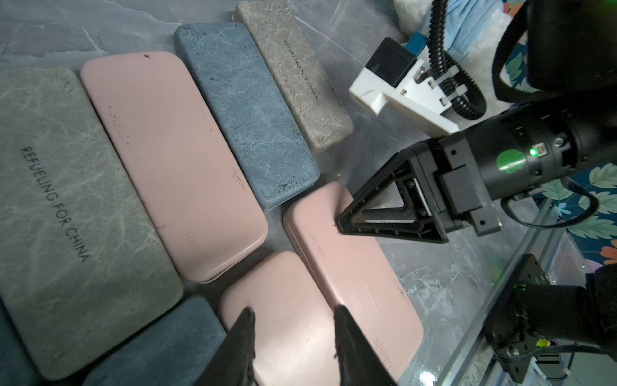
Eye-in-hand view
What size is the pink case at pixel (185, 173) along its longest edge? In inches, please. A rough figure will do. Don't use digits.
six inches

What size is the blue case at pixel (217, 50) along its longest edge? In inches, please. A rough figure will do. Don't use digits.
six inches

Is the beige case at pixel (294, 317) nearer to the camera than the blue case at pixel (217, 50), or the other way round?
the beige case

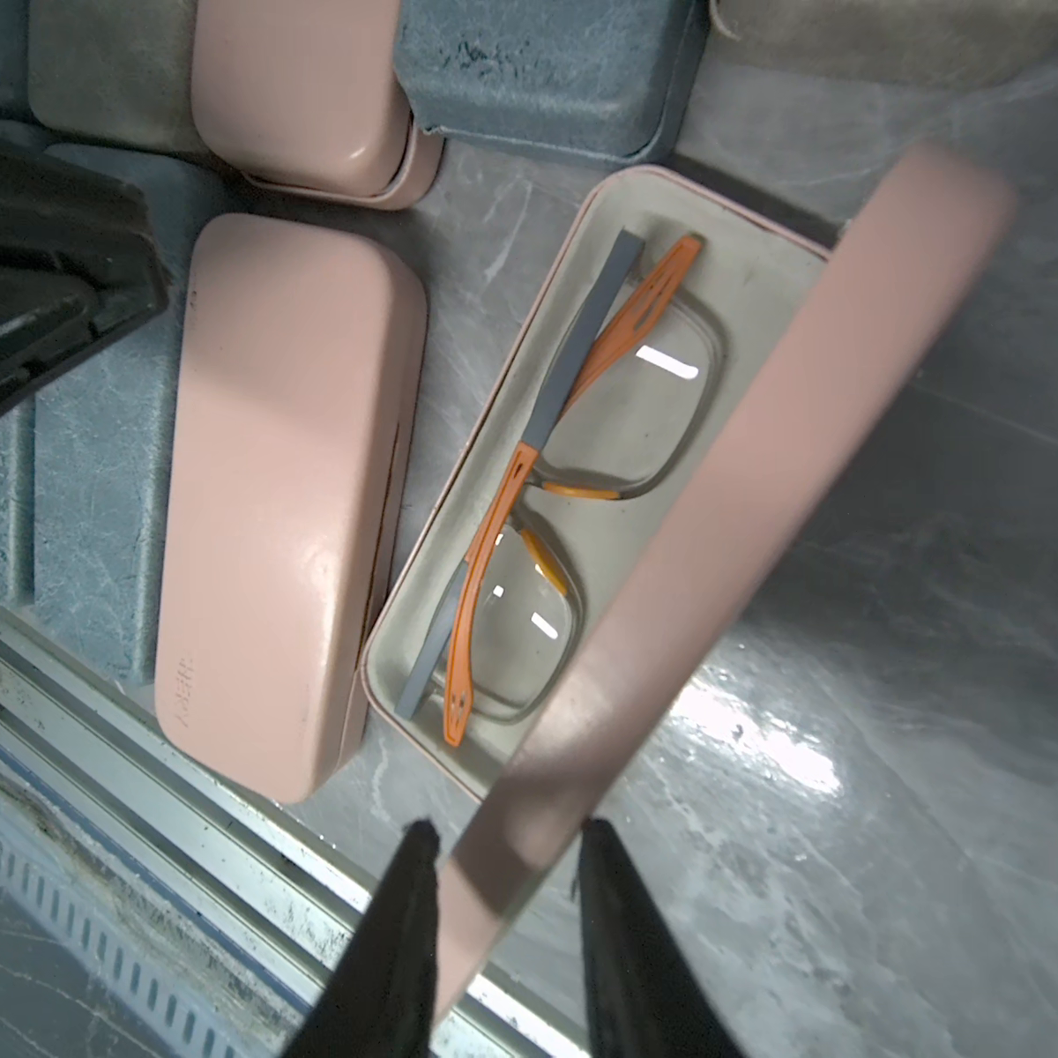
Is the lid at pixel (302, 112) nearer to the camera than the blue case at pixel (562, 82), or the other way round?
the blue case

